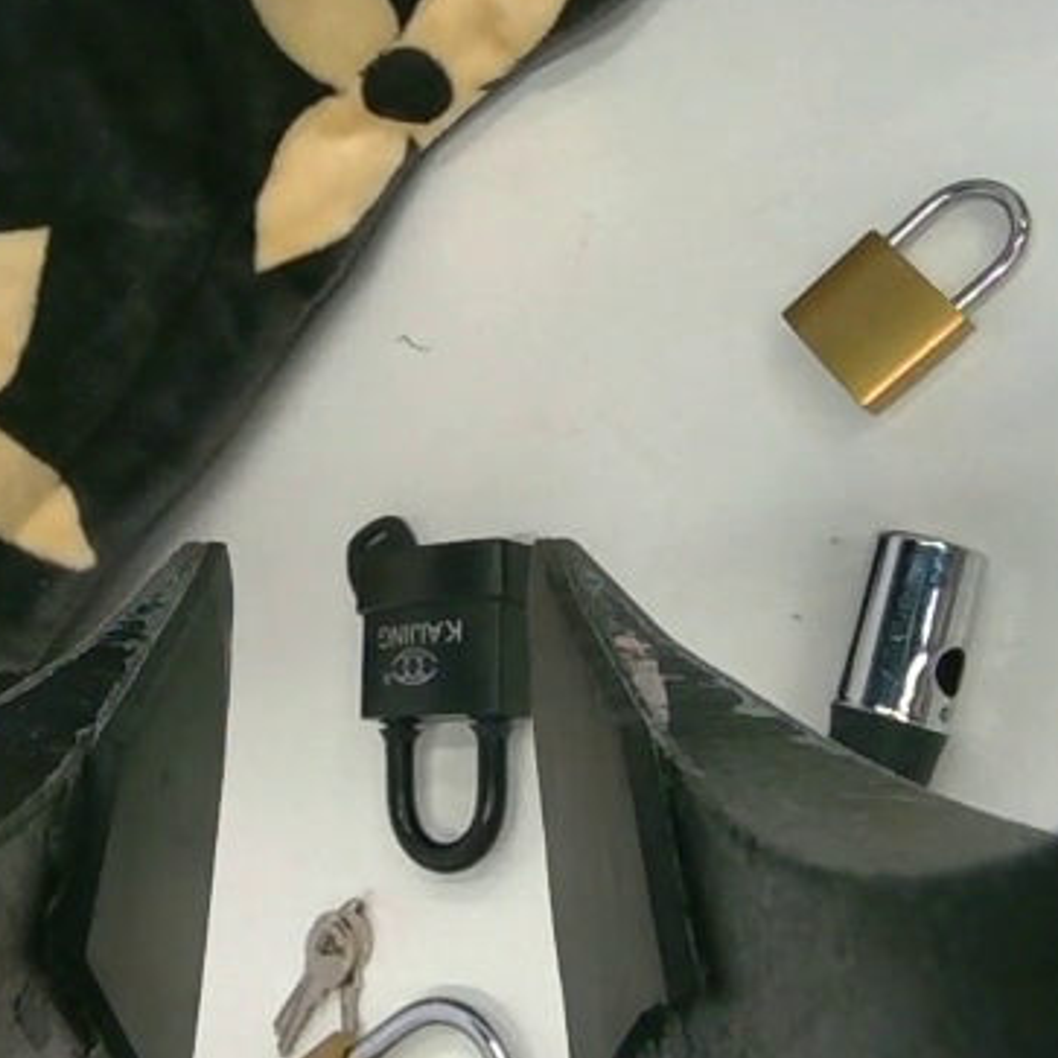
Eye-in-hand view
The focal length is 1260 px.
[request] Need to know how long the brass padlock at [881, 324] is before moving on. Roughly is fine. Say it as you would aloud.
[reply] two inches
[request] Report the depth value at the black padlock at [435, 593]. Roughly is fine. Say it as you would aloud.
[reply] fourteen inches
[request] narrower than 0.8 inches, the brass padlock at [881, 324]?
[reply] no
